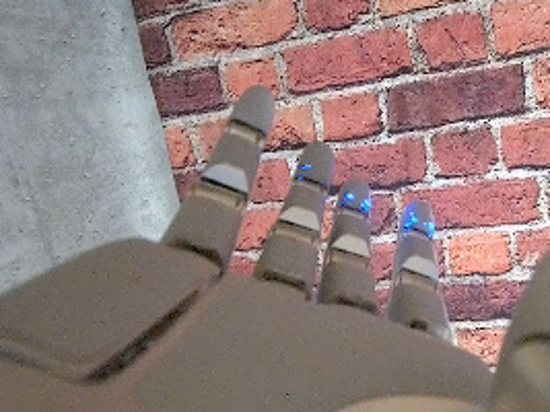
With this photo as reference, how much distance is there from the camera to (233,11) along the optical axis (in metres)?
0.67

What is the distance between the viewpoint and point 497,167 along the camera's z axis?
0.55 m

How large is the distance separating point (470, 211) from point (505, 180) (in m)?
0.06

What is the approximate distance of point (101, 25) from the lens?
2.683 feet

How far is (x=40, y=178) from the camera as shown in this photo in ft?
2.32

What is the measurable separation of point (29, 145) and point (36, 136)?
1.4 centimetres

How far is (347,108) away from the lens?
0.63 m

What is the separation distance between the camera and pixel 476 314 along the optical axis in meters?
0.62

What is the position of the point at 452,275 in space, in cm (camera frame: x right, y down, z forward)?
(25.6, 9.3, 62.2)

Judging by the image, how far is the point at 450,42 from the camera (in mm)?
543

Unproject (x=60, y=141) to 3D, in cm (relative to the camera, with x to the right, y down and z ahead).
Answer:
(-27.9, -8.4, 73.5)

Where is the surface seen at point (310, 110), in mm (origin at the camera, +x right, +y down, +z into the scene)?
(55, -126, 658)

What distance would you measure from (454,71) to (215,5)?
13.68 inches

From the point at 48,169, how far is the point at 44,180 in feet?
0.05

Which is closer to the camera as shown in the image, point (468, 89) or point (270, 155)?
point (468, 89)

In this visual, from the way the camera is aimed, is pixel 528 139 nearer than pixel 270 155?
Yes

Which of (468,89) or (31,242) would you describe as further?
(31,242)

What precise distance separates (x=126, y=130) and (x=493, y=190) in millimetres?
591

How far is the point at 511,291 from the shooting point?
586mm

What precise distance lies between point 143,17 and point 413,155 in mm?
441

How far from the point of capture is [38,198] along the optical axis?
70.1cm
